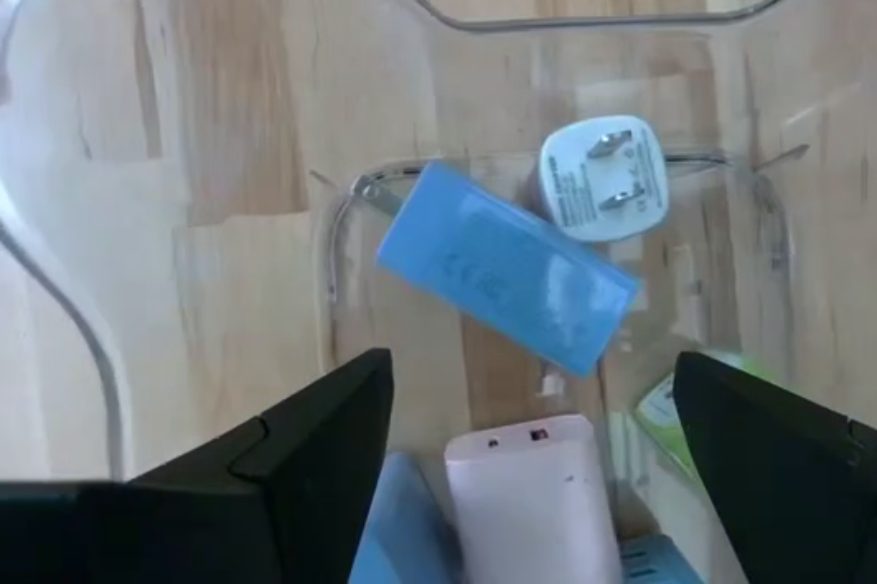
[request] I need the distance between the fingertips and the blue charger block at [477, 253]. Answer in metres. Just the number.
[reply] 0.033
